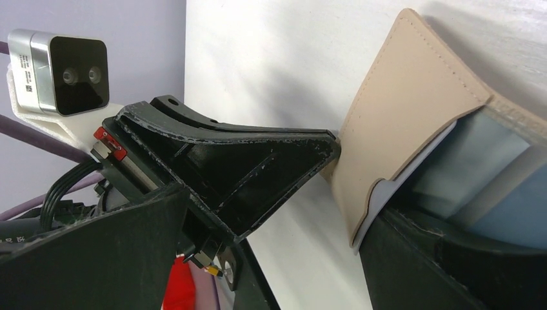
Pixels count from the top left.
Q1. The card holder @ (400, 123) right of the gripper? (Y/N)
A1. Y

